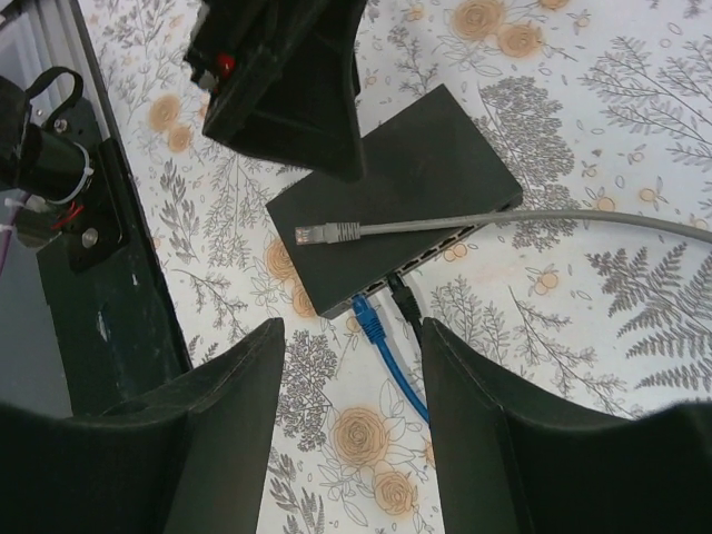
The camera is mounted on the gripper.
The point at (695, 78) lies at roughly 28 centimeters from the camera.
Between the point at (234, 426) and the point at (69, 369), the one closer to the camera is the point at (234, 426).
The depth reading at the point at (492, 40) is 33 centimeters.
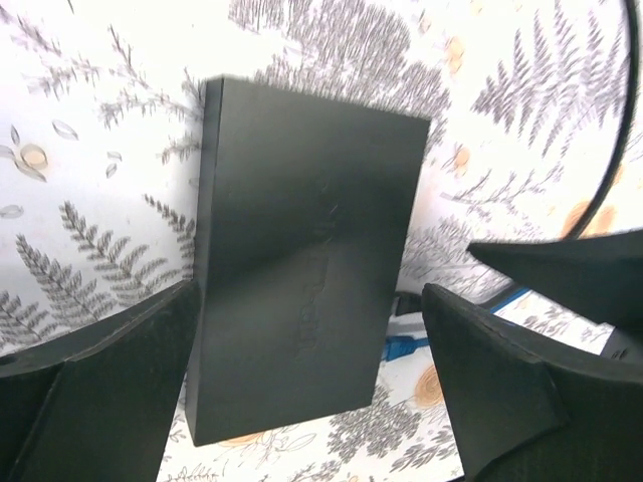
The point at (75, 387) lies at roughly 7 centimeters from the camera.
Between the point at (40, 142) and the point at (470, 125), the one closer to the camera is the point at (40, 142).
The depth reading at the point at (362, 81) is 19 centimeters.
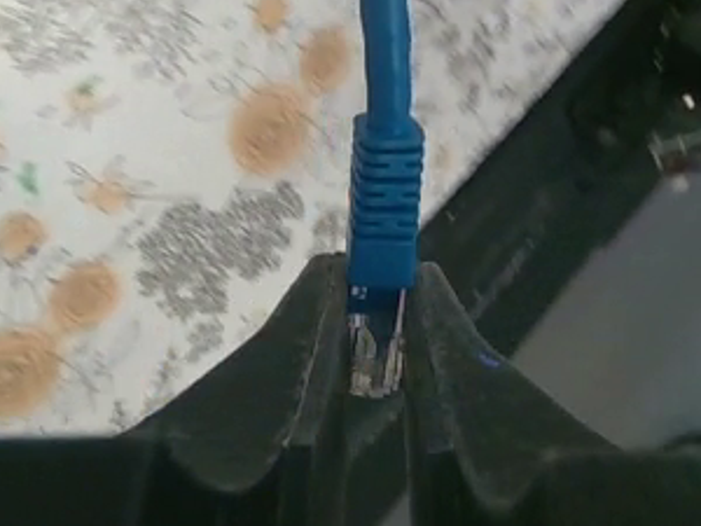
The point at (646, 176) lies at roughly 61 centimeters from the camera.
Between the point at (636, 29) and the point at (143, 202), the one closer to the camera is the point at (143, 202).
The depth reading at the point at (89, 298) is 38 centimeters.
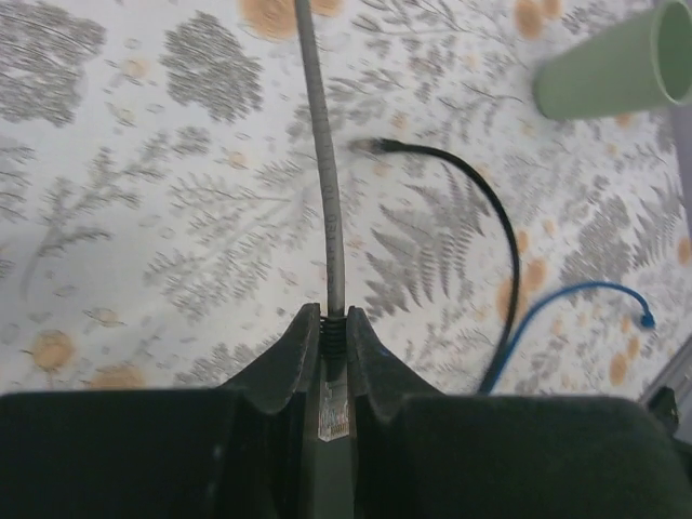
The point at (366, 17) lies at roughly 30 centimeters from the camera.
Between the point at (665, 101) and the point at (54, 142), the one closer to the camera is the point at (54, 142).
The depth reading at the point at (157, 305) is 24 centimeters.
